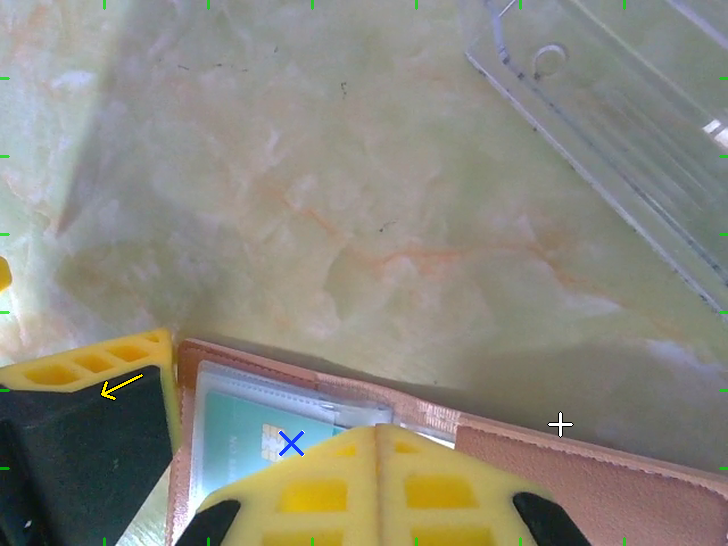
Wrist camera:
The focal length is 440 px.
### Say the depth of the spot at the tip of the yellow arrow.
4.3 in

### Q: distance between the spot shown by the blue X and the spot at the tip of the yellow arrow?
2.2 in

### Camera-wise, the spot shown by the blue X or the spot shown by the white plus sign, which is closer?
the spot shown by the white plus sign

